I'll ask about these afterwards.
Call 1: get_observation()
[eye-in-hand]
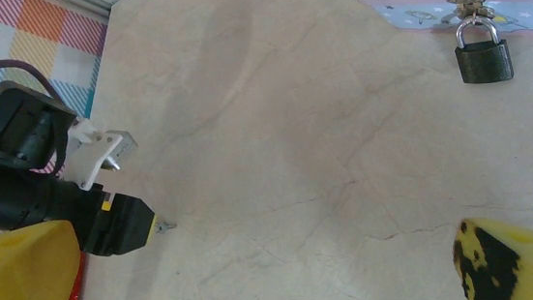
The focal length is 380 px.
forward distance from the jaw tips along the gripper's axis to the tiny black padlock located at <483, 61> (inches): 7
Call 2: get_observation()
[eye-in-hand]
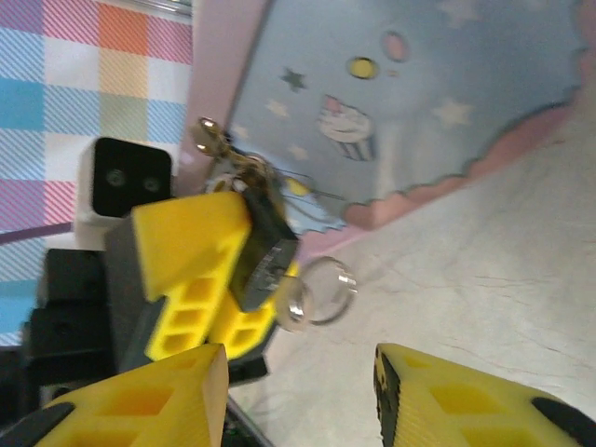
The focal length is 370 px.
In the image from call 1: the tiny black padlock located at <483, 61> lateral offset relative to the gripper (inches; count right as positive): 6
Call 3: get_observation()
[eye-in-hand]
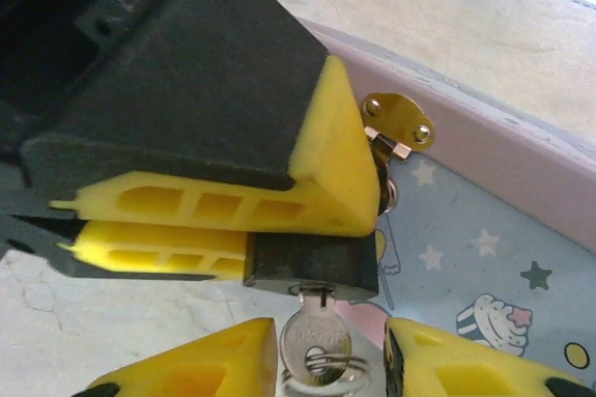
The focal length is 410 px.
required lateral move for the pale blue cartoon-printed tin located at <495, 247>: right
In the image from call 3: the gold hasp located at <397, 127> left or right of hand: right
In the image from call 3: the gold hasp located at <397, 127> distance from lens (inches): 4
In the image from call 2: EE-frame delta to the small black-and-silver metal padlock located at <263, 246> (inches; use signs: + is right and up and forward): [0, 1, 1]
